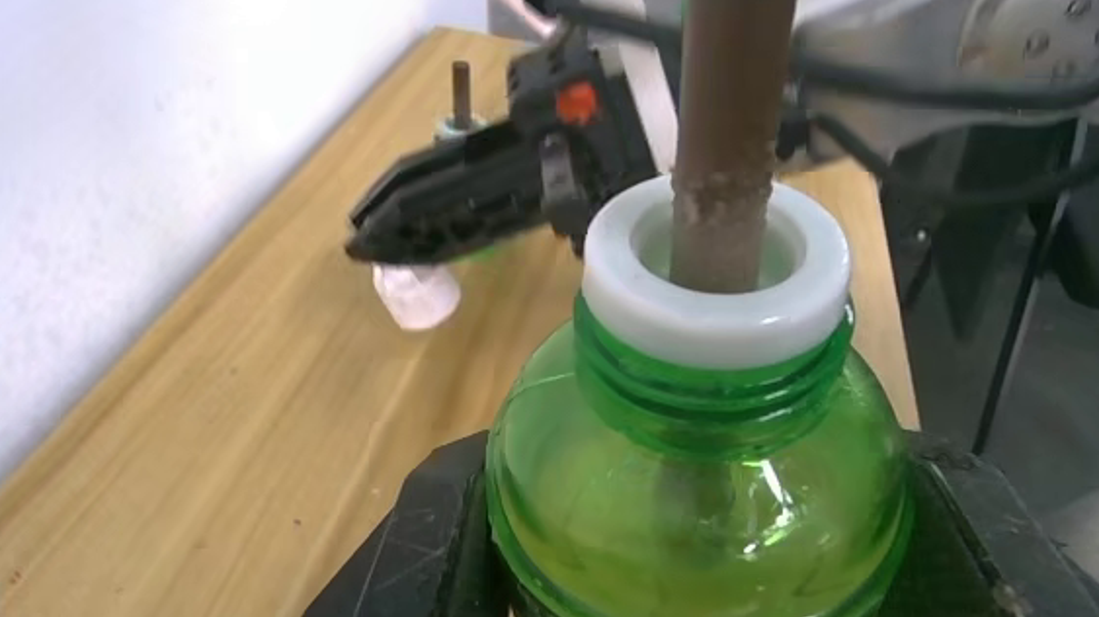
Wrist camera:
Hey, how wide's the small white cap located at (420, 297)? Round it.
1 in.
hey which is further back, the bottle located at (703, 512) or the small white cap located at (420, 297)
The small white cap.
